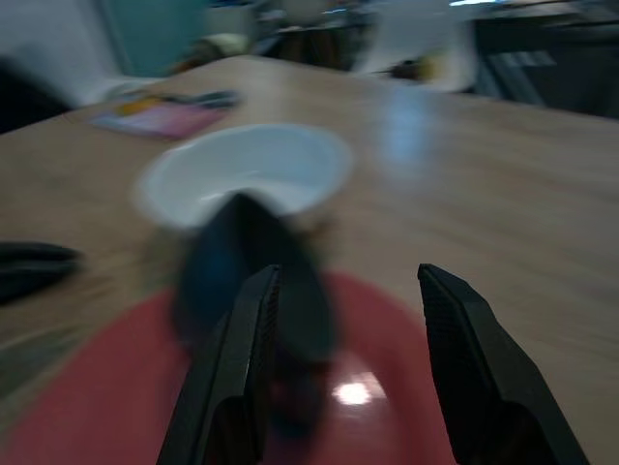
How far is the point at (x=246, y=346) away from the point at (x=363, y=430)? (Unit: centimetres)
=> 13.8
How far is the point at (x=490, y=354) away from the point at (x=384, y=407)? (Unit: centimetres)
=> 13.4
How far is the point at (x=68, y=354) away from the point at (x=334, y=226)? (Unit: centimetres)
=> 19.9
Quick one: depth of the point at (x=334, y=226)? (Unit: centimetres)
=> 31.5
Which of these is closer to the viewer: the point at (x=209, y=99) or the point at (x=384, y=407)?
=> point at (x=384, y=407)
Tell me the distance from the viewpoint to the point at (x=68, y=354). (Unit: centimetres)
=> 24.6
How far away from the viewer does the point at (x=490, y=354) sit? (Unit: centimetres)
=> 7.2
